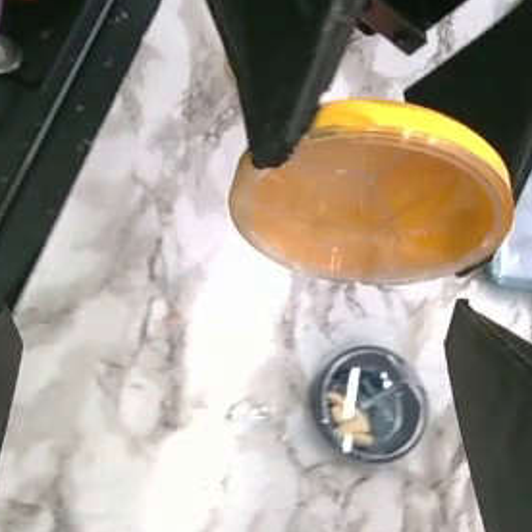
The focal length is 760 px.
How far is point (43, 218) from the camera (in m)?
0.496
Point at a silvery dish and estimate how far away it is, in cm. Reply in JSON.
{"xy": [371, 405], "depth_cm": 48.8}
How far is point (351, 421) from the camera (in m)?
0.482
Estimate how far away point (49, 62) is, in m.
0.534
